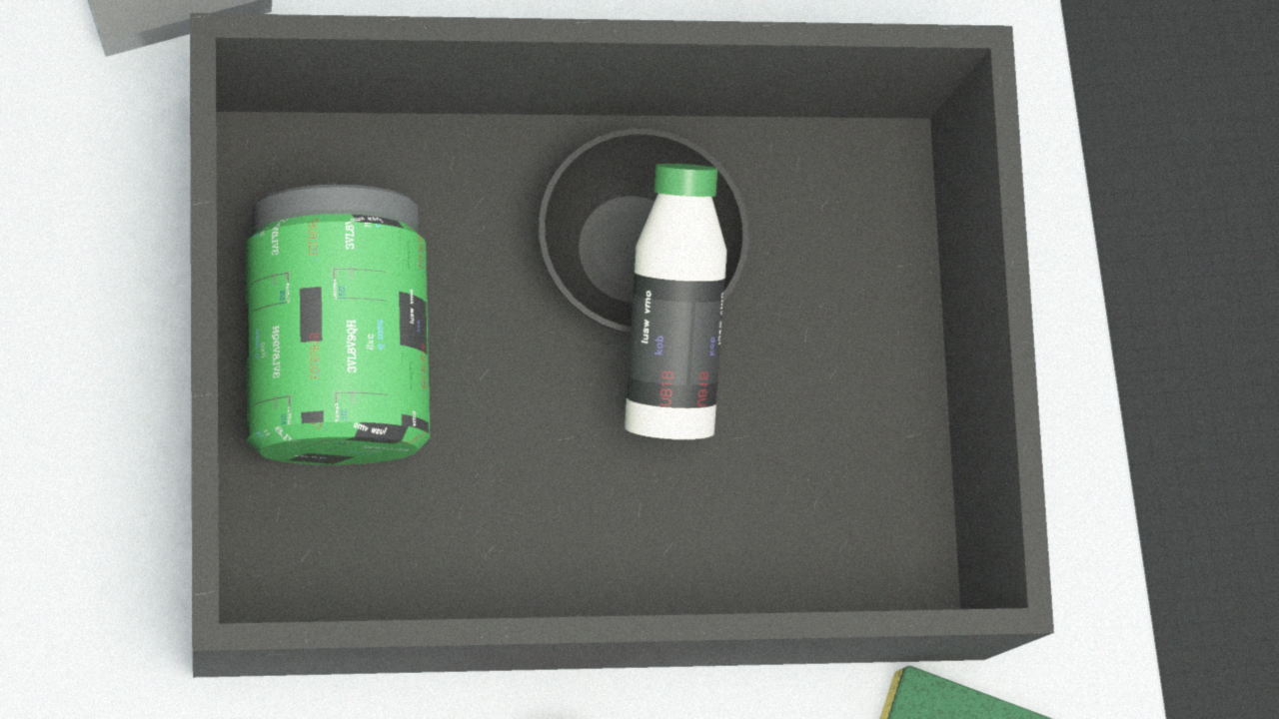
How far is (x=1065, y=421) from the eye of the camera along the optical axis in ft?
4.770

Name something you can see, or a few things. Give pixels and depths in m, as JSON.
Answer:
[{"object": "jar", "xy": [336, 327], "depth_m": 1.312}]

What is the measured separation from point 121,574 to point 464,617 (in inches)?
6.68

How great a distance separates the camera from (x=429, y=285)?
1.414 meters

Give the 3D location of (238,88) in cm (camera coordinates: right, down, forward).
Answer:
(-19.9, -13.5, 138.0)

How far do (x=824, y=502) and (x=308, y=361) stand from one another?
0.284 m

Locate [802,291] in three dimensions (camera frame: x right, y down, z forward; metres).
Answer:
(0.085, -0.036, 1.444)

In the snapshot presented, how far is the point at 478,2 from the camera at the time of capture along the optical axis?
4.768 feet

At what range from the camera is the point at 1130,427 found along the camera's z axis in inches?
91.72

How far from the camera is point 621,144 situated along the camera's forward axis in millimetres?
1411

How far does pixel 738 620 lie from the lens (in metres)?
1.282

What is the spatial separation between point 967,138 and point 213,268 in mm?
389

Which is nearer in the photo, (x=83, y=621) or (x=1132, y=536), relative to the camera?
(x=83, y=621)

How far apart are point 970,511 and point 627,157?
251mm

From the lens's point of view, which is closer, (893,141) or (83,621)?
(83,621)

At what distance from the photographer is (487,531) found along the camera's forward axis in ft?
4.566

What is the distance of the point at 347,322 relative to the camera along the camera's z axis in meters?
1.314

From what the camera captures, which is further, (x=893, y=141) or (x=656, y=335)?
(x=893, y=141)
